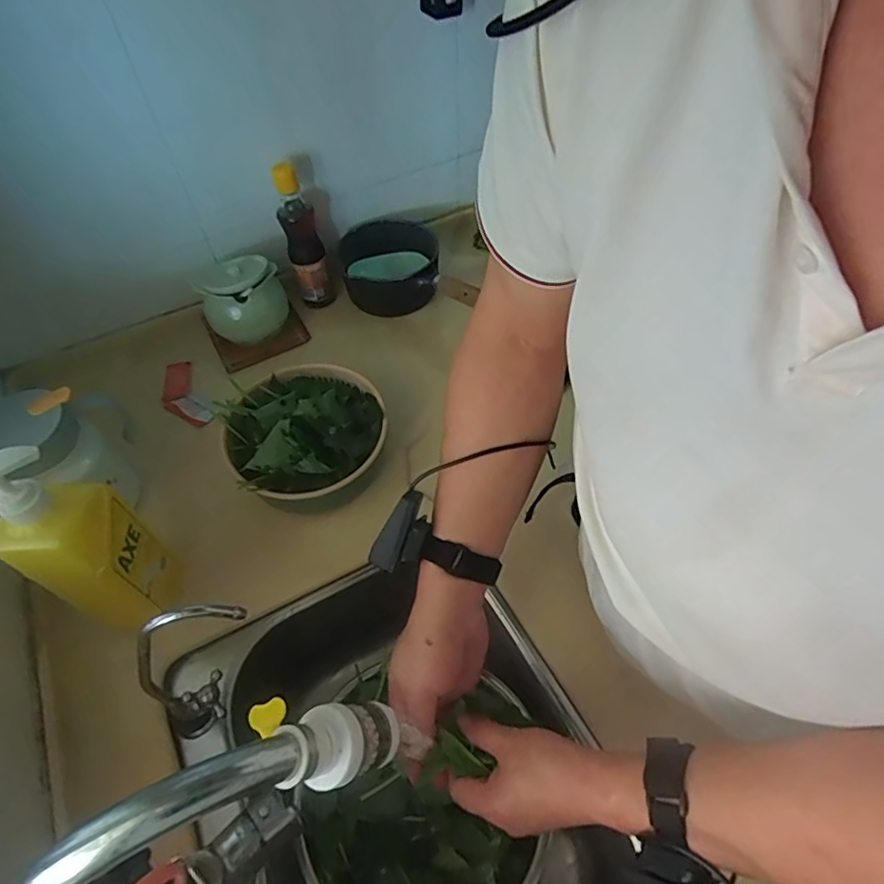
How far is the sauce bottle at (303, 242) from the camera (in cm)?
83.9
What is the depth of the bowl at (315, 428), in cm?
69.8
